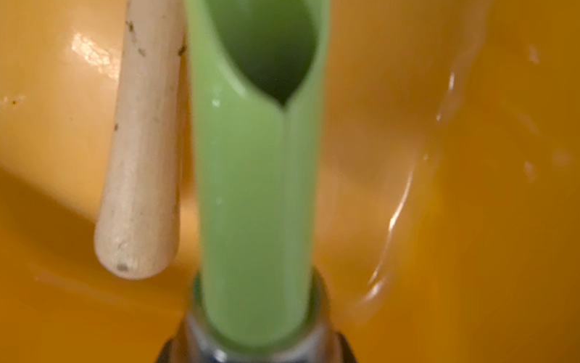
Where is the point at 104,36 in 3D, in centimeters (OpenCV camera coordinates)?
(-4.9, -3.6, 12.2)

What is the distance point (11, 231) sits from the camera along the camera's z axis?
0.487ft

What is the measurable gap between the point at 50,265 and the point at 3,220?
1.9 centimetres

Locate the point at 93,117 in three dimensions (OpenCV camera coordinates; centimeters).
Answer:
(-5.6, -1.7, 13.4)

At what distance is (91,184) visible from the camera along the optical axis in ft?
0.473

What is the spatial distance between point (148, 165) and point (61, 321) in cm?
6.4

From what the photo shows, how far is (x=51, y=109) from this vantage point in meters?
0.133

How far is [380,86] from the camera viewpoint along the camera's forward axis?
0.128 metres

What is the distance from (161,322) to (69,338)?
27mm

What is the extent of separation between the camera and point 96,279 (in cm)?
15.6

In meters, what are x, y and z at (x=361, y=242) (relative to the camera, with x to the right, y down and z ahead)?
(0.020, 0.015, 0.150)

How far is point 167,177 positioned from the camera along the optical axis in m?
0.118

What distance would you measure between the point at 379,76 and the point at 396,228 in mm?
43

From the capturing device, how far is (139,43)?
10.3 centimetres

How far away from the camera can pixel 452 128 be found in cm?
13.1

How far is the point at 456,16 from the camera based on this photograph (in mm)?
118
